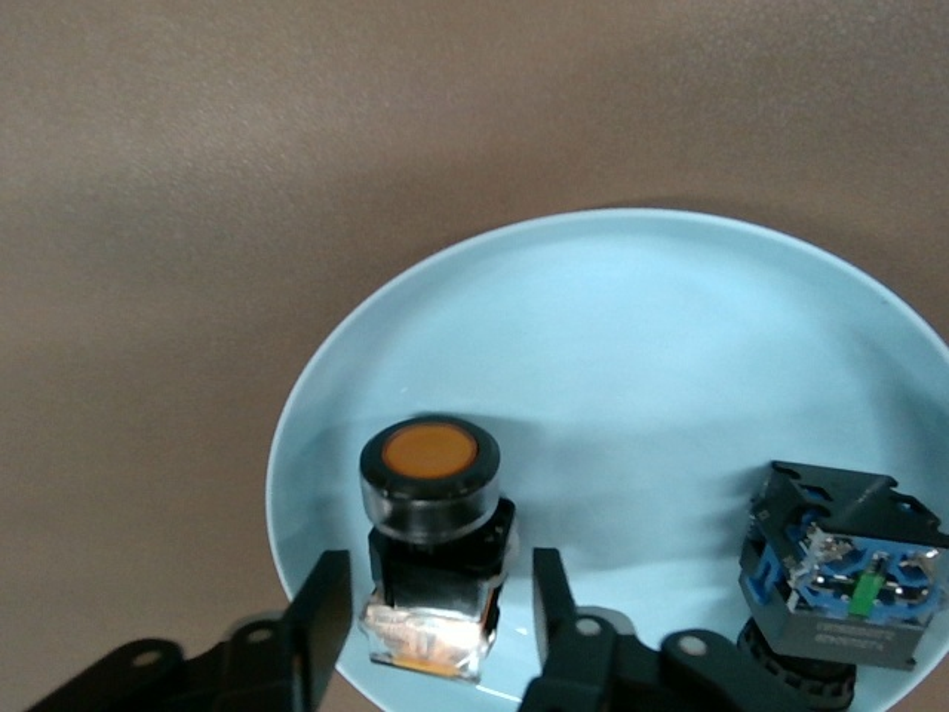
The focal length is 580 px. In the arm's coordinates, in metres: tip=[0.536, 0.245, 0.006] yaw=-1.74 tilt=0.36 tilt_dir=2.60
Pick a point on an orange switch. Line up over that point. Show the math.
Orange switch: at (429, 551)
Spot straight below the gripper: (443, 579)
Error right in the picture ≈ 0.000 m
Error up in the picture ≈ 0.021 m
Picture right, in the arm's axes = (cos(yaw), sin(yaw)) = (cos(-1.74), sin(-1.74)) = (-0.168, -0.986)
Picture up, in the arm's axes = (-sin(yaw), cos(yaw)) = (0.986, -0.168)
Move = error right × picture right + error up × picture up = 0.000 × (-0.168, -0.986) + 0.021 × (0.986, -0.168) = (0.021, -0.004) m
New position = tip + move = (0.536, 0.245) + (0.021, -0.004) = (0.557, 0.241) m
Distance to move = √(0.021² + (-0.004)²) = 0.021 m
Already lined up (within 0.02 m)? 0.021 ≥ 0.02, so no
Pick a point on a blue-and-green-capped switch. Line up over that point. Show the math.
Blue-and-green-capped switch: at (845, 577)
Spot straight below the gripper: (443, 579)
Error right in the picture ≈ 0.099 m
Error up in the picture ≈ 0.023 m
Picture right, in the arm's axes = (cos(yaw), sin(yaw)) = (cos(-1.74), sin(-1.74)) = (-0.168, -0.986)
Picture up, in the arm's axes = (-sin(yaw), cos(yaw)) = (0.986, -0.168)
Move = error right × picture right + error up × picture up = 0.099 × (-0.168, -0.986) + 0.023 × (0.986, -0.168) = (0.006, -0.101) m
New position = tip + move = (0.536, 0.245) + (0.006, -0.101) = (0.542, 0.144) m
Distance to move = √(0.006² + (-0.101)²) = 0.101 m
Already lined up (within 0.02 m)? 0.101 ≥ 0.02, so no
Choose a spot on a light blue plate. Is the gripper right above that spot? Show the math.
Light blue plate: at (636, 373)
Spot straight below the gripper: (443, 579)
Error right in the picture ≈ 0.051 m
Error up in the picture ≈ 0.060 m
Picture right, in the arm's axes = (cos(yaw), sin(yaw)) = (cos(-1.74), sin(-1.74)) = (-0.168, -0.986)
Picture up, in the arm's axes = (-sin(yaw), cos(yaw)) = (0.986, -0.168)
Move = error right × picture right + error up × picture up = 0.051 × (-0.168, -0.986) + 0.060 × (0.986, -0.168) = (0.051, -0.060) m
New position = tip + move = (0.536, 0.245) + (0.051, -0.060) = (0.587, 0.185) m
Distance to move = √(0.051² + (-0.060)²) = 0.079 m
Lined up (within 0.02 m)? 0.079 ≥ 0.02, so no
